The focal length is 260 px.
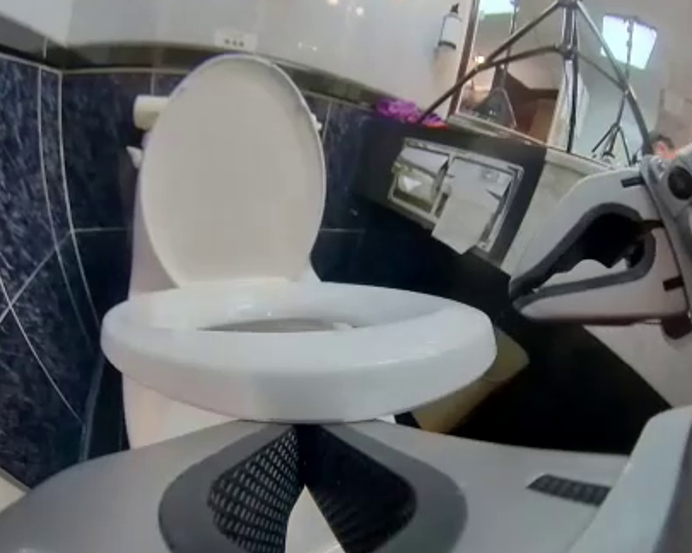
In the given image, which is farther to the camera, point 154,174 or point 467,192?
point 467,192

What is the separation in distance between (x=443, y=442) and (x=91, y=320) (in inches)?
37.33

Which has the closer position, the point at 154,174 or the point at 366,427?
the point at 366,427

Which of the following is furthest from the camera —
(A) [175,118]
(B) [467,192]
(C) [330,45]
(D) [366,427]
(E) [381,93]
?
(E) [381,93]

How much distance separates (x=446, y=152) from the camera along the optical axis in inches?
20.51

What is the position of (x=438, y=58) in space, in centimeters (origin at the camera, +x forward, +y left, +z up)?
(72.1, -33.8, 72.8)

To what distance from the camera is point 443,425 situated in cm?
73.6

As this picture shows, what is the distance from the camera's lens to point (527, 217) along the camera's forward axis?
409mm

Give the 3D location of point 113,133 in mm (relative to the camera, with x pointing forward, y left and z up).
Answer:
(411, 529, 345)

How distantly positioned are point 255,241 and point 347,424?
1.476 ft

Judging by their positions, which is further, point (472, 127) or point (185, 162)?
point (472, 127)

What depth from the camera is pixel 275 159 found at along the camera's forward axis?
18.13 inches

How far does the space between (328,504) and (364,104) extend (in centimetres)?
86.4

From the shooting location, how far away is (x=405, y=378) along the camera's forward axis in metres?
0.10

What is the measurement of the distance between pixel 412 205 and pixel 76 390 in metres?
0.96

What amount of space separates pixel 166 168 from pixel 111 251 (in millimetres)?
405

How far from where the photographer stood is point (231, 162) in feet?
1.38

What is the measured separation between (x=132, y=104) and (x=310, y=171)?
0.46 m

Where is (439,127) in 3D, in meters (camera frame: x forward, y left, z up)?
(0.522, -0.214, 0.325)

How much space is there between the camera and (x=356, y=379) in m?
0.09

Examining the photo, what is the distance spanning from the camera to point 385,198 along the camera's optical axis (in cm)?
69.4

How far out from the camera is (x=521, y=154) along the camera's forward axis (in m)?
0.39

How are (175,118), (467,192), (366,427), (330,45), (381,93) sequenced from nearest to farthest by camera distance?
(366,427), (175,118), (467,192), (330,45), (381,93)
